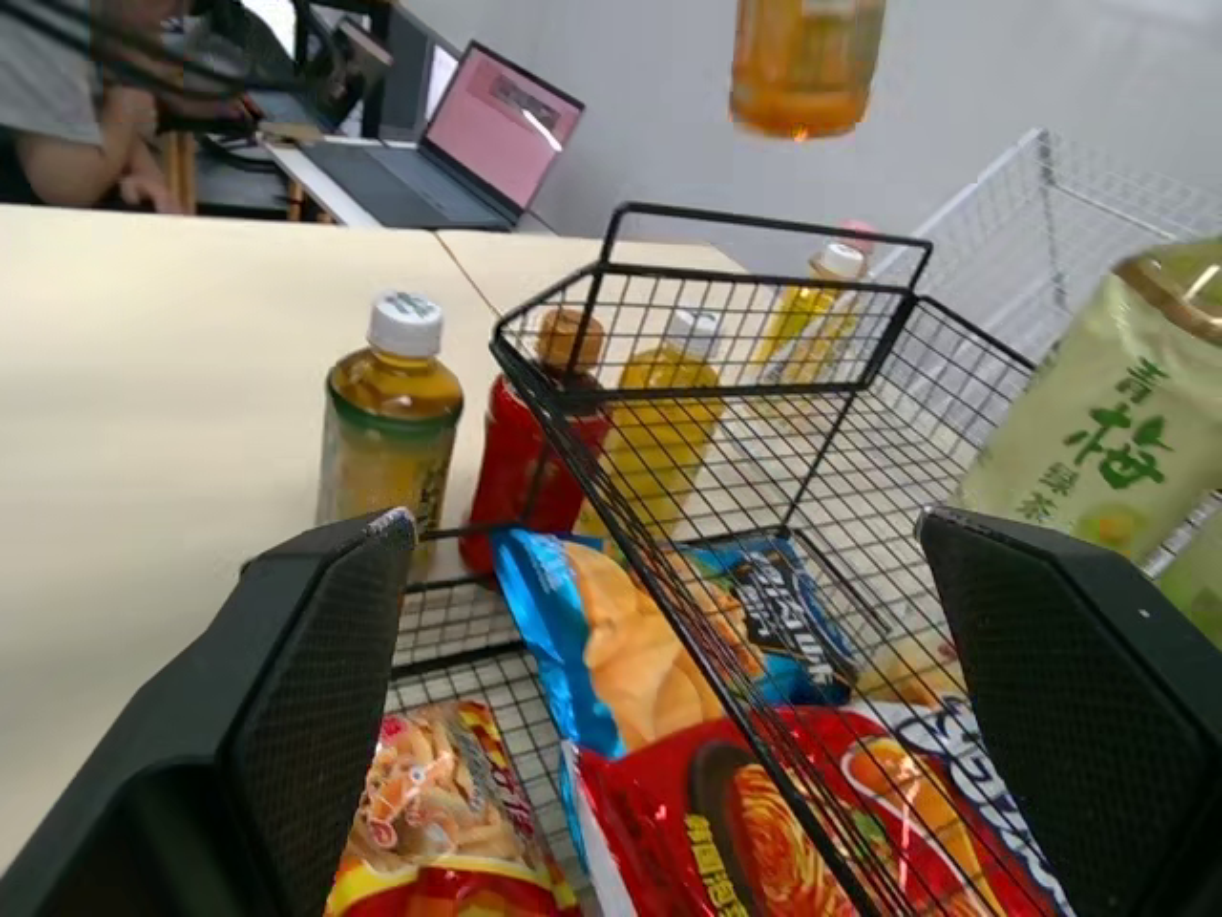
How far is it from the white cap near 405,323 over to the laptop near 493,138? The distance is about 106 cm.
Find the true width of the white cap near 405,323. Looks like 3 cm.
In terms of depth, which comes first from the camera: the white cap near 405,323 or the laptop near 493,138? Closer: the white cap
